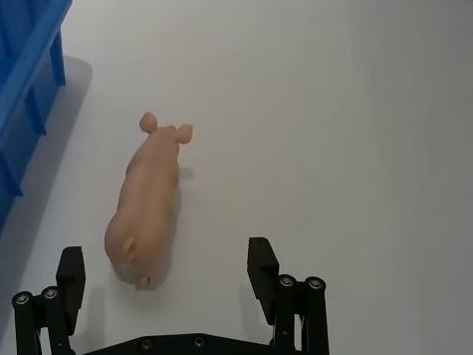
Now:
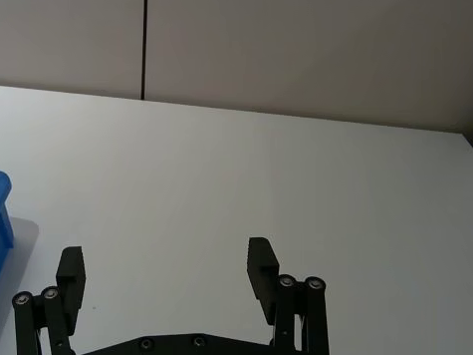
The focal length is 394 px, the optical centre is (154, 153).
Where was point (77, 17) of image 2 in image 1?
out of view
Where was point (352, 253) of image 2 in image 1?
[457, 132]
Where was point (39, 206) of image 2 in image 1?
[91, 46]
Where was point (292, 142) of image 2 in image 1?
[386, 9]
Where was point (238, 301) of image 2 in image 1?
[328, 167]
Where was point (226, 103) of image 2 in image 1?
out of view
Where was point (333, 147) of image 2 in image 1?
[434, 19]
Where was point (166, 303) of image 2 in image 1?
[246, 161]
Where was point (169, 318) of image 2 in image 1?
[250, 177]
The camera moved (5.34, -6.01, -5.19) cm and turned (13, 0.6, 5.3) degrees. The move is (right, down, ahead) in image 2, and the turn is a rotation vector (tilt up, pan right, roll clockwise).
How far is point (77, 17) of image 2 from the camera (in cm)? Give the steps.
Match in image 1: out of view, so can't triangulate
Depth by eye ≈ 46.9 cm
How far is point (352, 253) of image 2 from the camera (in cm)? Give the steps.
Match in image 1: (457, 132)
Lens distortion: small
With the camera's turn undone = (457, 132) rotated by (-13, -0.6, -5.3) degrees = (453, 194)
Shift in x = 453 - 352 = 101 px
Pixels from centre = 453 - 154 = 299 px
Depth = (focal length × move right - pixels from centre × move ahead) / shift = (394 × 5.34 - 299 × (-5.19)) / 101 = (2103.96 - (-1551.81)) / 101 = 3655.77 / 101 = 36.2 cm
